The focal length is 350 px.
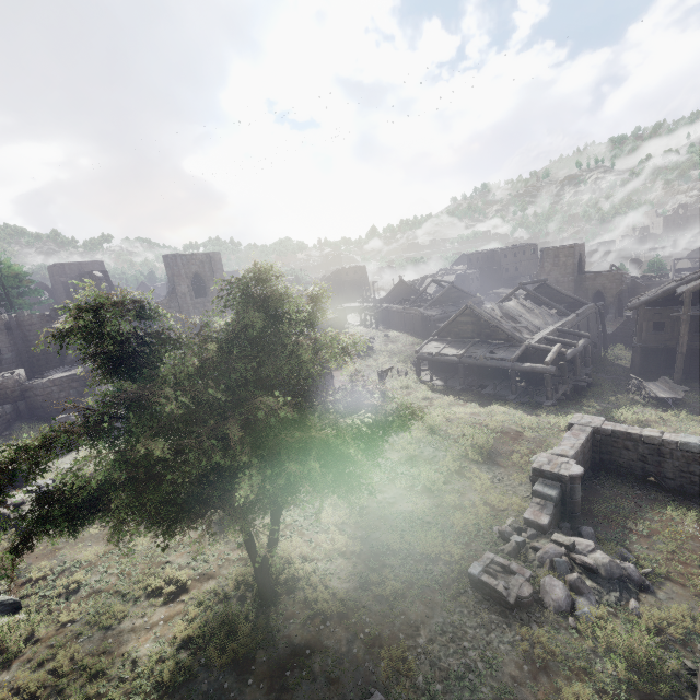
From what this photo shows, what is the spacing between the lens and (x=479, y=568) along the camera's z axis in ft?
34.9

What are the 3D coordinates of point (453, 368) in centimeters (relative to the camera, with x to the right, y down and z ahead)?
(936, 163, 3170)

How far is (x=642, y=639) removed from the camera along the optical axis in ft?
28.7

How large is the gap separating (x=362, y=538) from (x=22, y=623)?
10514mm

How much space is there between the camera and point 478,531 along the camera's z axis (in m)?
13.1

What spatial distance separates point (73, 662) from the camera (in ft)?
29.7

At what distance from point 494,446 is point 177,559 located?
50.8 ft

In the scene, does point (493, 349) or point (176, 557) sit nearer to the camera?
point (176, 557)

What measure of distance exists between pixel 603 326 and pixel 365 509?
34.8m

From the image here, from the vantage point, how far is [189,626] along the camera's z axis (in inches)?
390

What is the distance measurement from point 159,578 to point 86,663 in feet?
8.97

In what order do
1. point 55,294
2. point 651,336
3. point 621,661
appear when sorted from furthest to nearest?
1. point 55,294
2. point 651,336
3. point 621,661

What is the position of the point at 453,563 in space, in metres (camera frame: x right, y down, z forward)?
(3.46, 7.15, 11.71)

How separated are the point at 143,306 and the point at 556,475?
583 inches

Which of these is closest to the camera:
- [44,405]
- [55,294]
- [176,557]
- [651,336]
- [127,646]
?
[127,646]

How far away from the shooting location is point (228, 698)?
803 centimetres

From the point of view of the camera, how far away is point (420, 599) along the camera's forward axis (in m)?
10.4

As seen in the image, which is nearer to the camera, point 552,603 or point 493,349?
point 552,603

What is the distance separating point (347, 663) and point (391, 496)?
7.19 m

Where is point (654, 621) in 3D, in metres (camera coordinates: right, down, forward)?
(8.20, 7.32, 9.42)

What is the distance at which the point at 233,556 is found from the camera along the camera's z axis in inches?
487

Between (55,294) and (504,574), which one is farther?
(55,294)

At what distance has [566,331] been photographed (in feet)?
92.8
